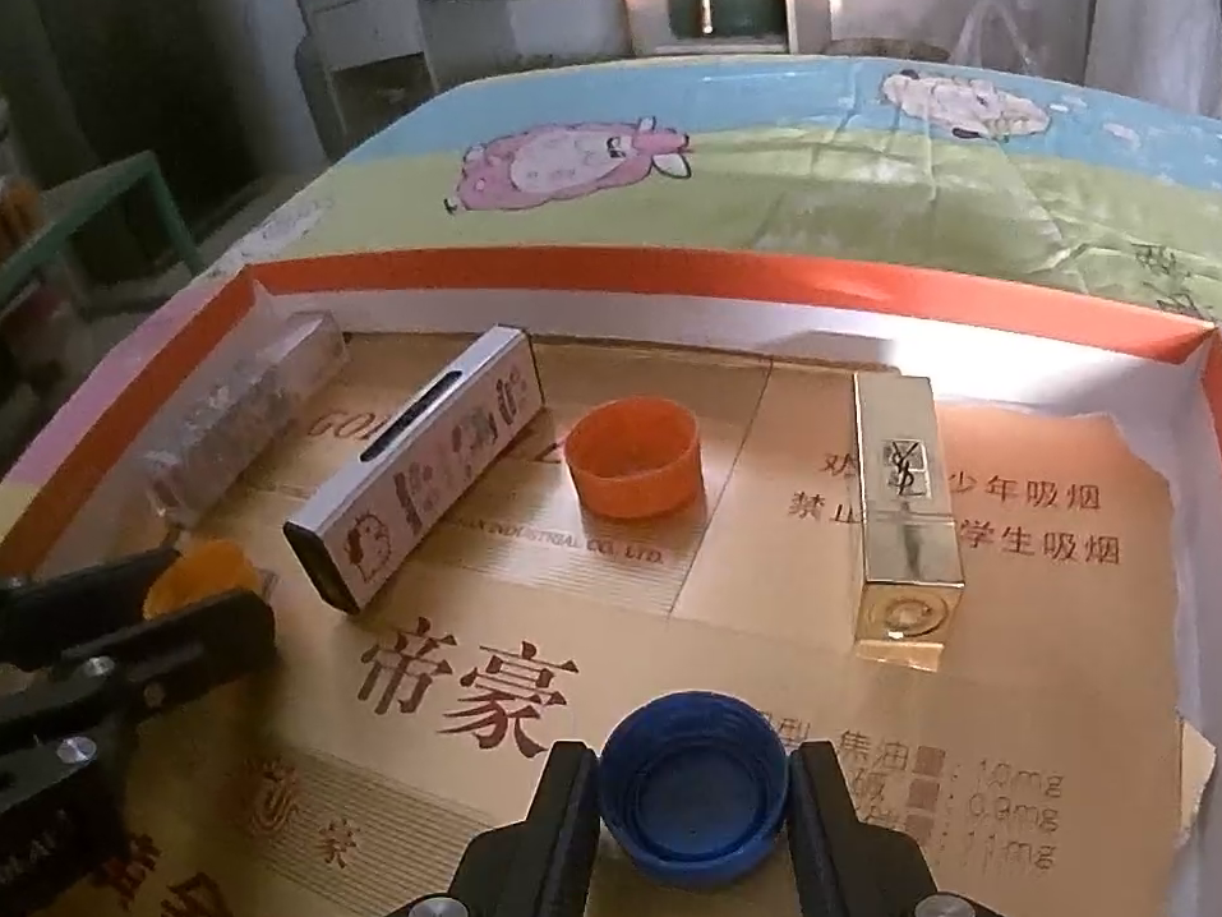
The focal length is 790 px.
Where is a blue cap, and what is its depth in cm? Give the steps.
Position in the image: (695, 773)
Opposite edges: (693, 691), (693, 885)
Apparent span = 885 - 691 = 194 px
Real span ≈ 3.1 cm
Depth = focal length * real span / apparent span = 790 * 3.1 / 194 = 12.6 cm
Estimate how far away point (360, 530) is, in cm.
15.1
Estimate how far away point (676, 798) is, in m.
0.124
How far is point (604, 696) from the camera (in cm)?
14.4
